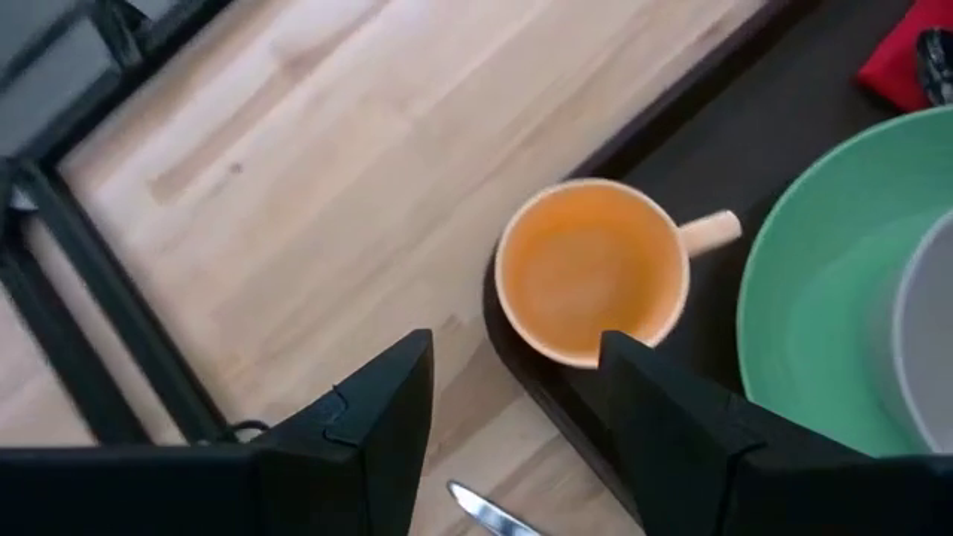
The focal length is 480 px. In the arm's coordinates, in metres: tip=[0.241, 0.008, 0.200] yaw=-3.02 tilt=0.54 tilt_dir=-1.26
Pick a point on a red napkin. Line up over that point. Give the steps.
Red napkin: pixel (888, 73)
Where the gripper would land: (534, 359)
Gap right in the image ≈ 0.215 m
Gap up in the image ≈ 0.166 m
Image right, in the arm's axes = (cos(yaw), sin(yaw)) = (cos(-3.02), sin(-3.02)) = (-0.993, -0.121)
Image up, in the arm's axes = (-sin(yaw), cos(yaw)) = (0.121, -0.993)
Move = gap right × image right + gap up × image up = 0.215 × (-0.993, -0.121) + 0.166 × (0.121, -0.993) = (-0.193, -0.191) m
Goal = tip + move = (0.241, 0.008) + (-0.193, -0.191) = (0.048, -0.183) m
Distance to move = √((-0.193)² + (-0.191)²) = 0.272 m
Already lined up (within 0.02 m)? 0.272 ≥ 0.02, so no
